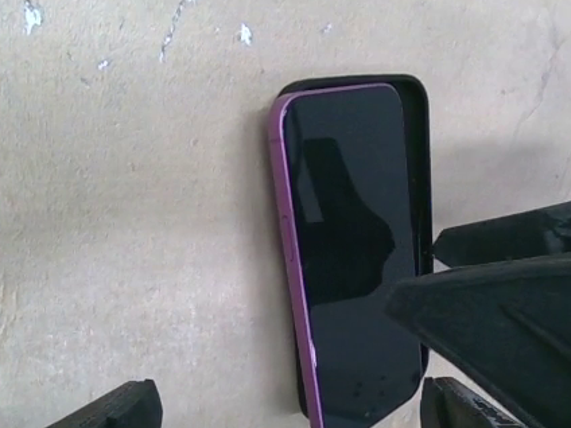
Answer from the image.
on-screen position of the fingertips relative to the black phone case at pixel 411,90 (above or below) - below
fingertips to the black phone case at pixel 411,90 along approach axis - 5.9 inches
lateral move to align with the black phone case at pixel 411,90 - right: 1.8 inches
